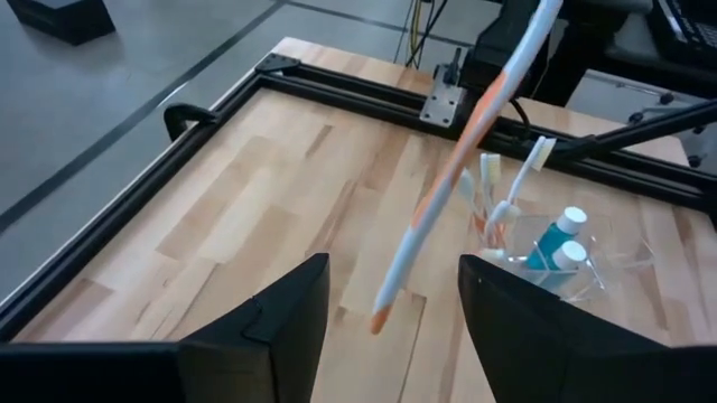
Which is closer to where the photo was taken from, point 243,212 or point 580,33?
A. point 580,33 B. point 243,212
B. point 243,212
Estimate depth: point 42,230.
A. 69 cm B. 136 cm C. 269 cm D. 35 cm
B. 136 cm
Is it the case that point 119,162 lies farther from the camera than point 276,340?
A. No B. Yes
B. Yes
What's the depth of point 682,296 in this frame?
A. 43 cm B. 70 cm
A. 43 cm
